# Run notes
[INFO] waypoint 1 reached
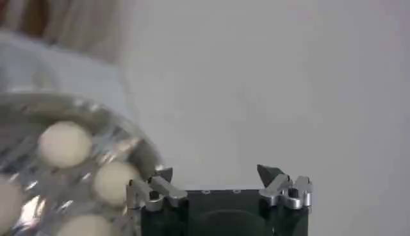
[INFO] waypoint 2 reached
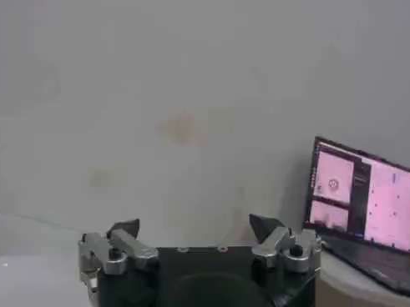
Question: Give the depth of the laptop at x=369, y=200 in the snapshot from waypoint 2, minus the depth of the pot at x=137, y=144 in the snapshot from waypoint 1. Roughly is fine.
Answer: 36 cm

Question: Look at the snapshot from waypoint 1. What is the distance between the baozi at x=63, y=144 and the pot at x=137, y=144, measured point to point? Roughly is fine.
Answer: 12 cm

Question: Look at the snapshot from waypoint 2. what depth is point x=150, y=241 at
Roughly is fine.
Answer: 70 cm

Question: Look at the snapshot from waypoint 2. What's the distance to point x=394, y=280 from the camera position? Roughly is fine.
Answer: 46 cm

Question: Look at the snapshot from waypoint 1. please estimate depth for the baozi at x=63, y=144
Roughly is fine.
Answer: 32 cm

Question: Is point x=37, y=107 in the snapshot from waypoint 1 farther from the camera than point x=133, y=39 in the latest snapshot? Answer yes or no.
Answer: No

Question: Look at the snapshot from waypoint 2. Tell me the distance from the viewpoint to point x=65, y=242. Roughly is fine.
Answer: 57 cm

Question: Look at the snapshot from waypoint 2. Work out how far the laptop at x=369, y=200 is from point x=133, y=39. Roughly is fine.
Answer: 74 cm

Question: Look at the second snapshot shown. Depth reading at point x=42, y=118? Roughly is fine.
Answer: 63 cm

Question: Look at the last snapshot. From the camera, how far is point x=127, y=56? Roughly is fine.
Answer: 66 cm

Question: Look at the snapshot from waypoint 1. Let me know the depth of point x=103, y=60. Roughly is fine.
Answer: 94 cm

